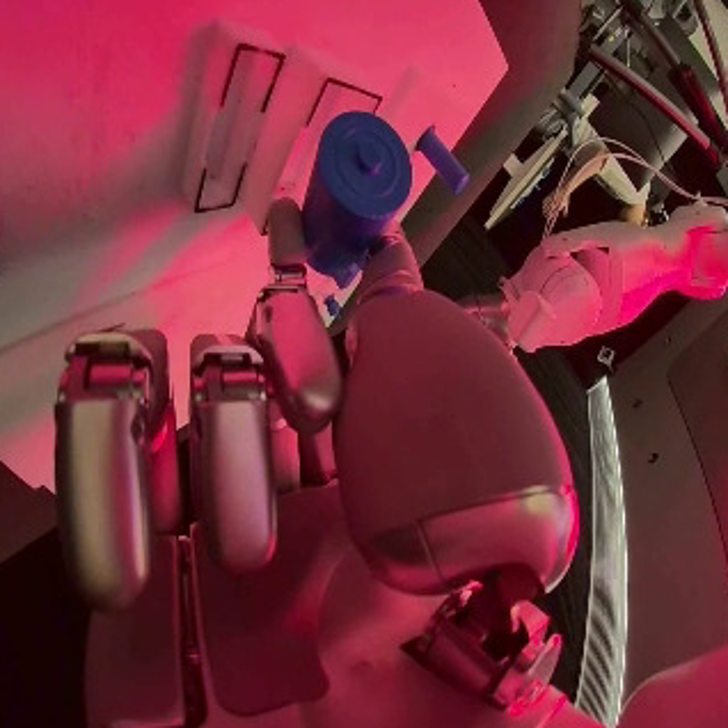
which farther pixel (575, 303) vs pixel (106, 227) - Pixel (575, 303).
more remote of pixel (614, 246) and pixel (195, 209) - Pixel (614, 246).
distance camera to pixel (291, 33) - 3 in.
pixel (111, 305) z-depth - 4 in.
pixel (122, 241) z distance from camera - 4 in.
